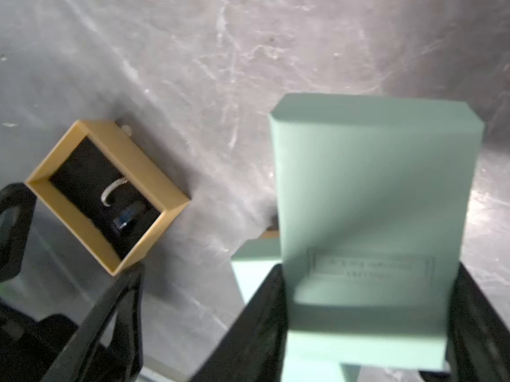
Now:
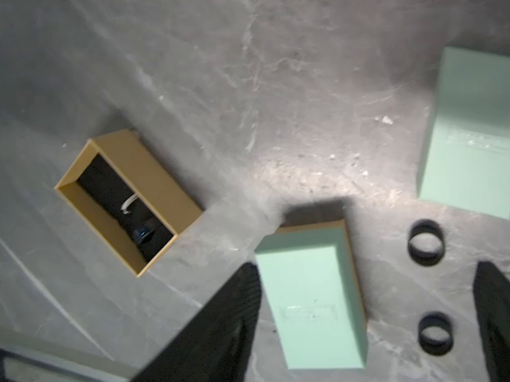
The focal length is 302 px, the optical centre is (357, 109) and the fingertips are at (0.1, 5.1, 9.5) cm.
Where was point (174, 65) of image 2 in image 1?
[156, 57]
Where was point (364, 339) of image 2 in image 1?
[354, 378]
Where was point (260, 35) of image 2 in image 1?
[234, 20]
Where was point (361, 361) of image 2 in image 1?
out of view
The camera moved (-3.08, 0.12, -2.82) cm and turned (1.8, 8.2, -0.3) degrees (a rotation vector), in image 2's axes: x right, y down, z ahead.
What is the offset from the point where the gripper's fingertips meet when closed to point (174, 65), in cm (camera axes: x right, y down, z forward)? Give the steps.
Match in image 1: (156, 57)
Lens distortion: small
Corrected for the turn = (156, 57) rotated by (-1.8, -8.2, 0.3) degrees = (88, 60)
Shift in x = 88 - 174 = -86 px
Pixels from centre = 88 - 357 = -269 px
Depth = (focal length × move right - pixels from centre × move ahead) / shift = (302 × (-3.08) - (-269) × (-2.82)) / (-86) = (-930.16 - 758.58) / (-86) = -1688.74 / (-86) = 19.6 cm
Right of the camera ≈ -11.9 cm
Down from the camera ≈ -2.7 cm
From the fingertips = (right, down, depth) - fingertips = (-11.9, -2.7, 19.6) - (0.1, 5.1, 9.5) = (-12.0, -7.8, 10.1) cm
Between the fingers? no
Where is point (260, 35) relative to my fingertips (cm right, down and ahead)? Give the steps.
Match in image 1: (234, 20)
Lens distortion: small
Corrected for the turn = (234, 20) rotated by (-1.8, -8.2, 0.3) degrees = (182, 23)
Shift in x = 182 - 260 = -78 px
Pixels from centre = 182 - 357 = -175 px
Depth = (focal length × move right - pixels from centre × move ahead) / shift = (302 × (-3.08) - (-175) × (-2.82)) / (-78) = (-930.16 - 493.5) / (-78) = -1423.66 / (-78) = 18.3 cm
Right of the camera ≈ -5.8 cm
Down from the camera ≈ -4.2 cm
From the fingertips = (right, down, depth) - fingertips = (-5.8, -4.2, 18.3) - (0.1, 5.1, 9.5) = (-5.9, -9.3, 8.8) cm
Between the fingers? no
